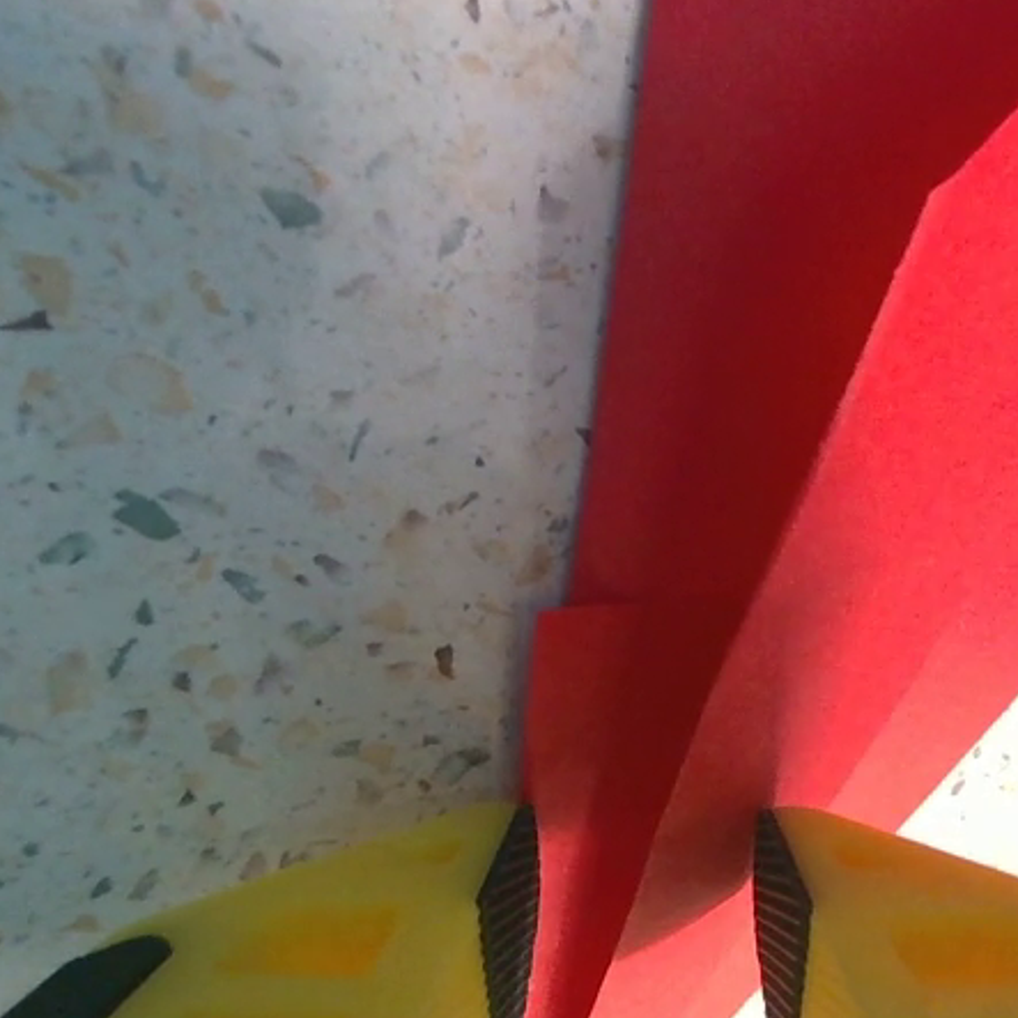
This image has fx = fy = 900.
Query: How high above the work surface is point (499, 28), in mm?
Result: About 0 mm
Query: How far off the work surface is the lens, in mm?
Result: About 76 mm
